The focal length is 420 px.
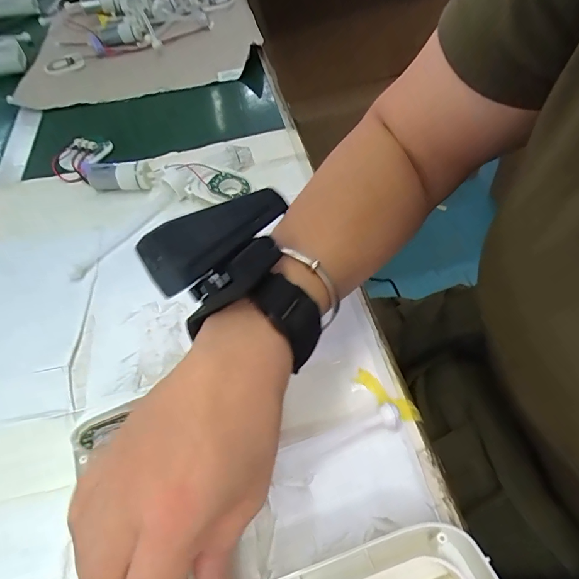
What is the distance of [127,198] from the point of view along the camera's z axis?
0.42 meters

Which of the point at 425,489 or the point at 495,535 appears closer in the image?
the point at 425,489

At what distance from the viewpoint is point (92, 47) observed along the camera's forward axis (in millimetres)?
646

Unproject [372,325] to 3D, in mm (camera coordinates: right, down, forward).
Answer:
(61, 26, 306)

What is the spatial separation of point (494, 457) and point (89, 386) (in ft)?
0.96

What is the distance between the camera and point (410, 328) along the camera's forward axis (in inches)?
18.34

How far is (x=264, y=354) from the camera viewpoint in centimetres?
18.8

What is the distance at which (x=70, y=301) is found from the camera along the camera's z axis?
0.34 metres

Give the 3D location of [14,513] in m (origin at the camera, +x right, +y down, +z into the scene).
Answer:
(-0.161, 0.132, 0.245)

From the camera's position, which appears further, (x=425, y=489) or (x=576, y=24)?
(x=425, y=489)

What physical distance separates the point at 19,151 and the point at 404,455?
0.60 meters

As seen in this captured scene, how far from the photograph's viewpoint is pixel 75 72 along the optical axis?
2.044 feet

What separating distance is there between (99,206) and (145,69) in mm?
353

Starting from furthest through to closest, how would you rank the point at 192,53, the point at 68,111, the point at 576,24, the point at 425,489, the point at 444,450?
the point at 192,53 > the point at 68,111 > the point at 444,450 > the point at 425,489 > the point at 576,24

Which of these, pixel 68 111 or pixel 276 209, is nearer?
pixel 276 209

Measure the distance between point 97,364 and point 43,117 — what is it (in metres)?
0.42

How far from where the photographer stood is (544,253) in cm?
19.1

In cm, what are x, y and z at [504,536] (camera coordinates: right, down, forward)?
(14.8, 17.0, 28.7)

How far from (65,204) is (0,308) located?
0.14m

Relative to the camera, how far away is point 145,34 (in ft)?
2.18

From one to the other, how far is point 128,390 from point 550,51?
0.31 m

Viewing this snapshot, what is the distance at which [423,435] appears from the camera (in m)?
0.26

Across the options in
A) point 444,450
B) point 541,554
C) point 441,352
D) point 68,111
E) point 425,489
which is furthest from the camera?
point 68,111
